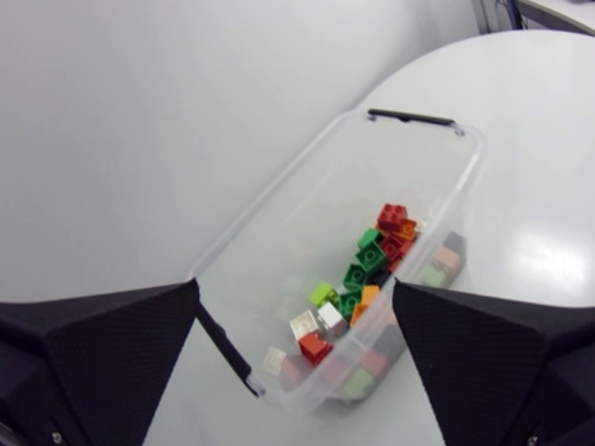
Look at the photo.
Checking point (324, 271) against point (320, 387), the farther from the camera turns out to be point (324, 271).
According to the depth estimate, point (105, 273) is 472 mm from the camera.
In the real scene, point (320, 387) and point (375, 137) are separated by 281 mm, point to point.
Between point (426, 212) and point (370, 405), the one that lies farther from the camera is point (426, 212).
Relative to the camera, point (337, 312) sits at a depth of 361 mm.
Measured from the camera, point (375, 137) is 352 mm away.
